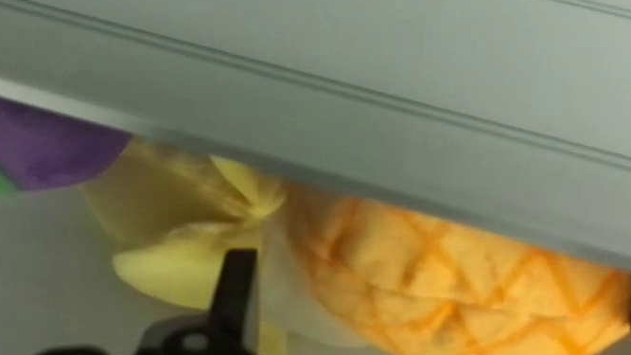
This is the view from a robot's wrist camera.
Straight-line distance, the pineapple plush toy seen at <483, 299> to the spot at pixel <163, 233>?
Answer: 117 mm
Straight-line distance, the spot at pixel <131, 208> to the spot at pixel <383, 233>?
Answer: 109 mm
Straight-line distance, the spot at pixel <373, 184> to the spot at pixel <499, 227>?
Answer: 24 mm
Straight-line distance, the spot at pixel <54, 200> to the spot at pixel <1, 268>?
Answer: 38 mm
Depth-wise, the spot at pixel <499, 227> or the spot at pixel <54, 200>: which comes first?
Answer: the spot at pixel <499, 227>
